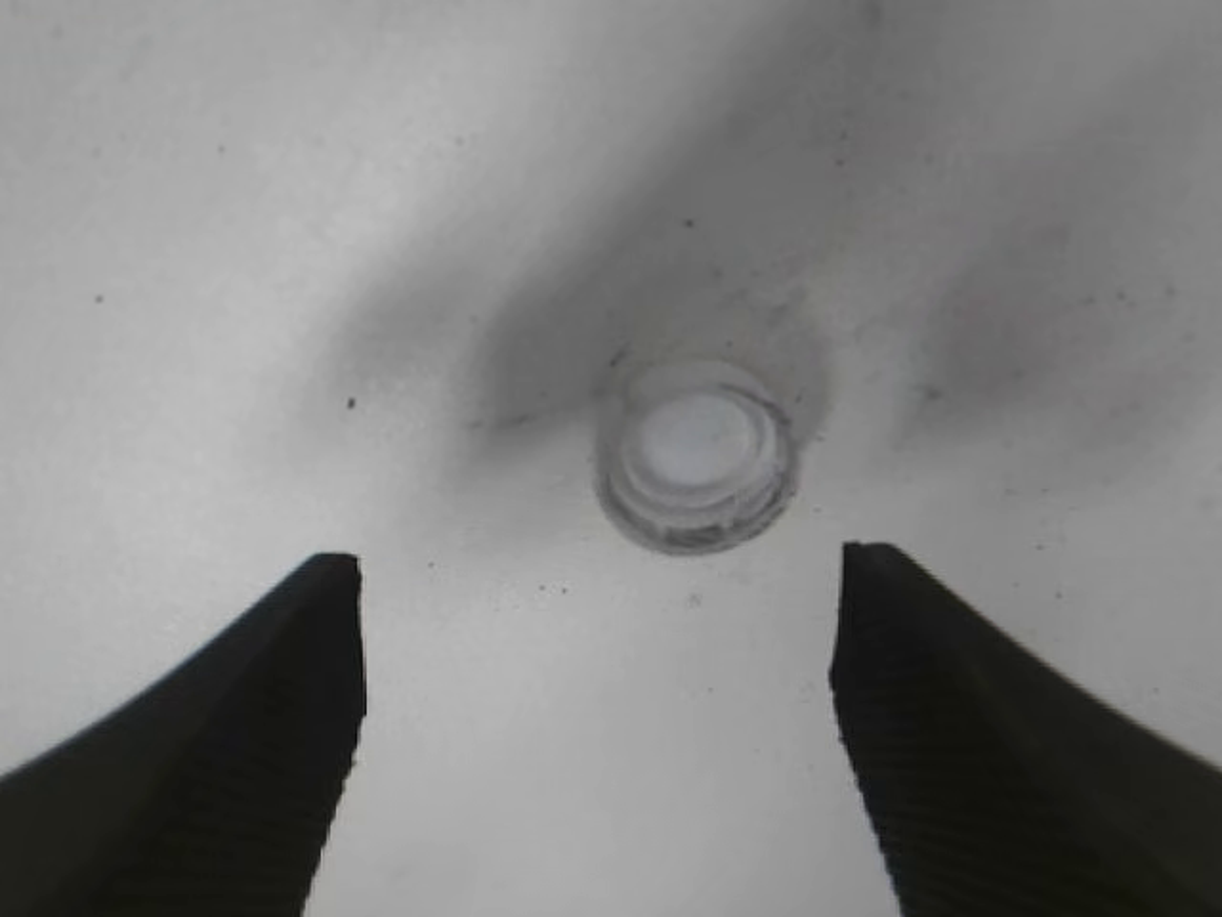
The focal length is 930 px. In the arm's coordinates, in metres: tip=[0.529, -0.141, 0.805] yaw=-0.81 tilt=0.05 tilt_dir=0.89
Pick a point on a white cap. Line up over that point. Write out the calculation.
White cap: at (697, 457)
Going straight down, the gripper lands at: (604, 515)
Offset right in the image ≈ 0.014 m
Offset up in the image ≈ 0.010 m
Image right, in the arm's axes = (cos(yaw), sin(yaw)) = (cos(-0.81), sin(-0.81)) = (0.689, -0.724)
Image up, in the arm's axes = (-sin(yaw), cos(yaw)) = (0.724, 0.689)
Move = offset right × image right + offset up × image up = 0.014 × (0.689, -0.724) + 0.010 × (0.724, 0.689) = (0.017, -0.003) m
Target = tip + move = (0.529, -0.141) + (0.017, -0.003) = (0.546, -0.144) m
Length of the move = √(0.017² + (-0.003)²) = 0.017 m
Lined up before the move (within 0.02 m)? 0.017 < 0.02, so yes
